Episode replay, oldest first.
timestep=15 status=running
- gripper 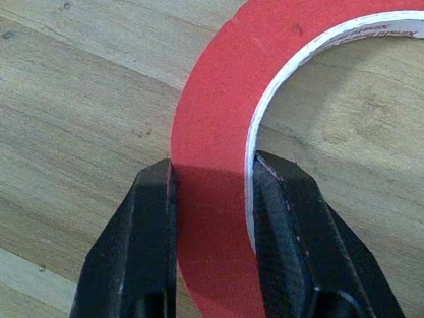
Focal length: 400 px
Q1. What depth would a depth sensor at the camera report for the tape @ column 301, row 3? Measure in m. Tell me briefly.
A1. 0.098 m, roughly.

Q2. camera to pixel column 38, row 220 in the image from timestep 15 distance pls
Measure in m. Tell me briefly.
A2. About 0.108 m.

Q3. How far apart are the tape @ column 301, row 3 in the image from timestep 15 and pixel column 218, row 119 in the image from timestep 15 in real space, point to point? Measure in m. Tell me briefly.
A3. Somewhere around 0.035 m.

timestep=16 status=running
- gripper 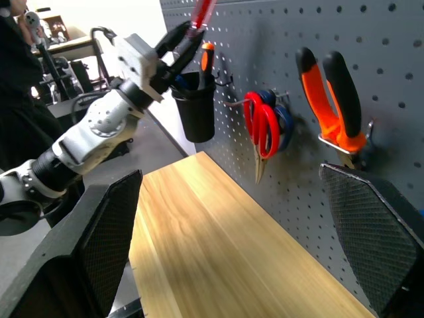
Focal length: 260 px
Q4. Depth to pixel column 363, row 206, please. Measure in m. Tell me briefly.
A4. Close to 0.077 m.

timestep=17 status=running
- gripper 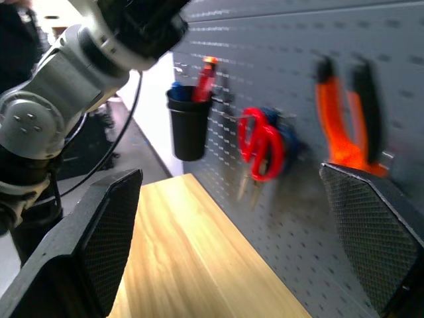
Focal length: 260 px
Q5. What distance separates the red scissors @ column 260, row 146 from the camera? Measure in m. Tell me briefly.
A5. It's roughly 0.304 m from the lens.

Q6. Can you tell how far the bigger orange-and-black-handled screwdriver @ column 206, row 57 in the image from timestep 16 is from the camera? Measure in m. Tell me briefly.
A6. The depth is 0.439 m.

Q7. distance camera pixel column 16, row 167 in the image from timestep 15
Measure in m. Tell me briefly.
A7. 0.108 m.

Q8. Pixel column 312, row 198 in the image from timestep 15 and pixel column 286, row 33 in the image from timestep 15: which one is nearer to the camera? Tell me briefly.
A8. Going with pixel column 312, row 198 in the image from timestep 15.

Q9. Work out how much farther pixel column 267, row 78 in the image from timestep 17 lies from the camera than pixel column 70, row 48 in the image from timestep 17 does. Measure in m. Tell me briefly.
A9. I'd say 0.134 m.

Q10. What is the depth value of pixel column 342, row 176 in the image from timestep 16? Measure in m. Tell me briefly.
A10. Somewhere near 0.089 m.

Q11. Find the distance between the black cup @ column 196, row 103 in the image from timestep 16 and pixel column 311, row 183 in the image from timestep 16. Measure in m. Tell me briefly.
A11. The distance is about 0.224 m.

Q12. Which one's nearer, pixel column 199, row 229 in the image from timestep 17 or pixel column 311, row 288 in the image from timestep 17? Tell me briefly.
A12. Should be pixel column 311, row 288 in the image from timestep 17.

